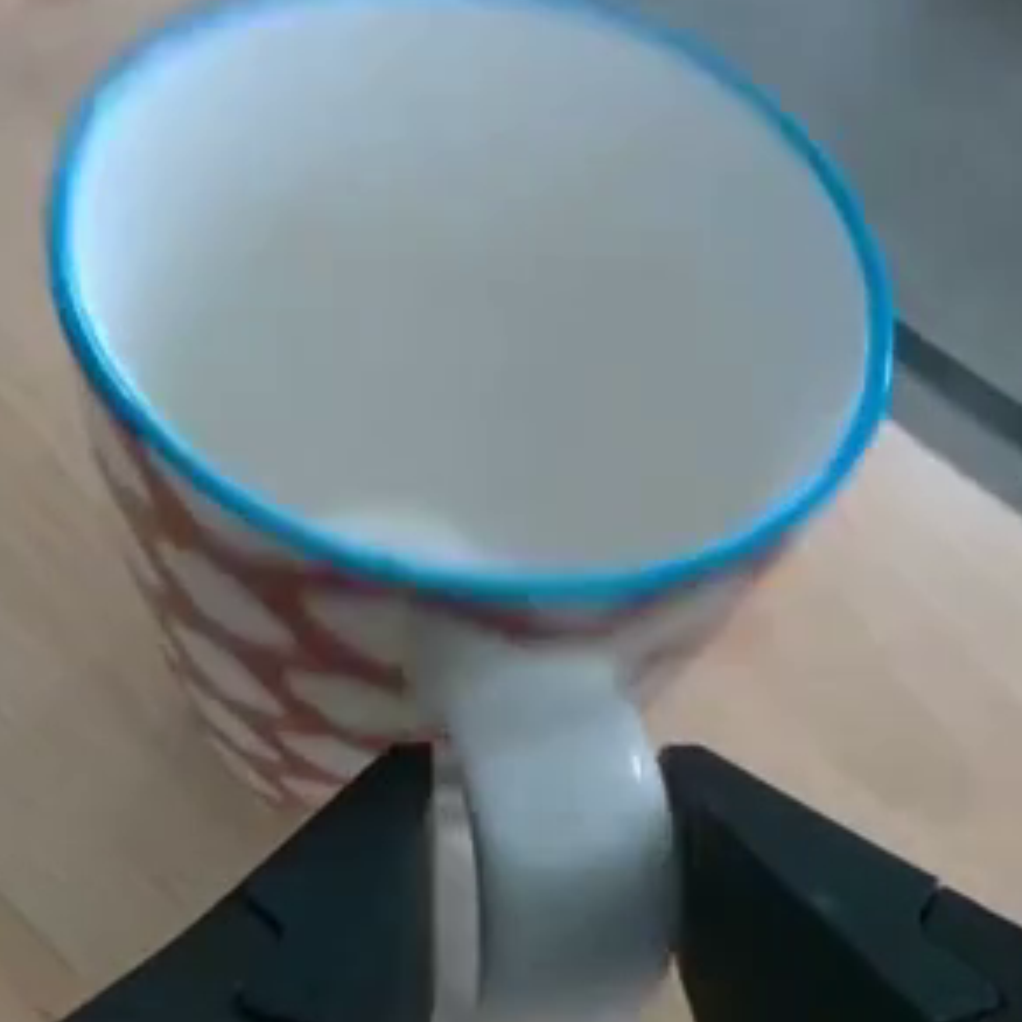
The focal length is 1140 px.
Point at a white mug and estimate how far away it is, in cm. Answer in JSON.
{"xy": [467, 281], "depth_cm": 14.1}
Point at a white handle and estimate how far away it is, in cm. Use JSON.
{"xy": [530, 708], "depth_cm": 10.0}
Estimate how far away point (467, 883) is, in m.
0.097
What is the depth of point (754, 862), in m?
0.083
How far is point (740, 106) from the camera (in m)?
0.128
